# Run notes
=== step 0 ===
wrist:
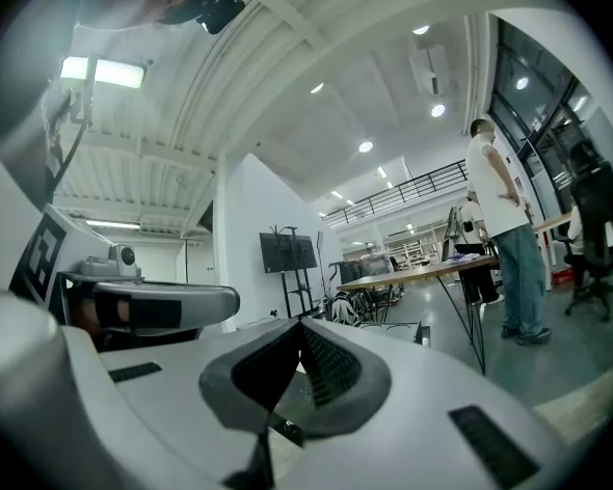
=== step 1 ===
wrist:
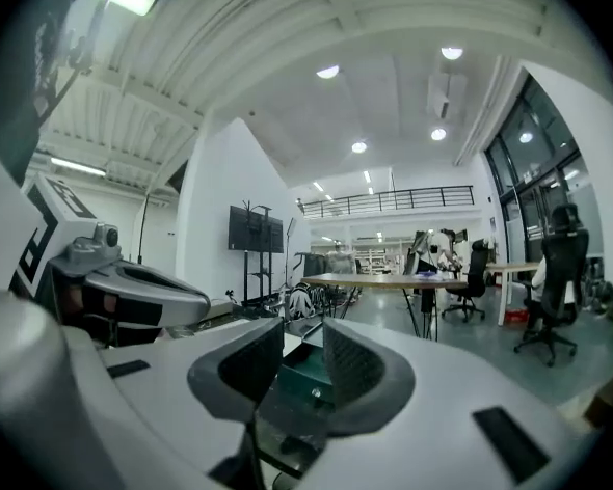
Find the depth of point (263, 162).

Somewhere near 3.07 meters.

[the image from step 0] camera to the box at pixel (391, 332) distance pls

It's about 0.46 meters away.

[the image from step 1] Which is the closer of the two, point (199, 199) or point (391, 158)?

Point (199, 199) is nearer.

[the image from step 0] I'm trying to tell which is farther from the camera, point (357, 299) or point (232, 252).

My answer is point (357, 299).

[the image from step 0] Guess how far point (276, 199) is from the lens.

It's roughly 3.20 meters from the lens.

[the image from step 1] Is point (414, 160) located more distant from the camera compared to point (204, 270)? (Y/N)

Y

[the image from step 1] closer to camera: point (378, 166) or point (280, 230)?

Point (280, 230), it seems.

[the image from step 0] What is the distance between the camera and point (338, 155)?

Its depth is about 5.66 meters.

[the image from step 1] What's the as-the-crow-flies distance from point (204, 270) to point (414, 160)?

Estimated: 7.20 meters.

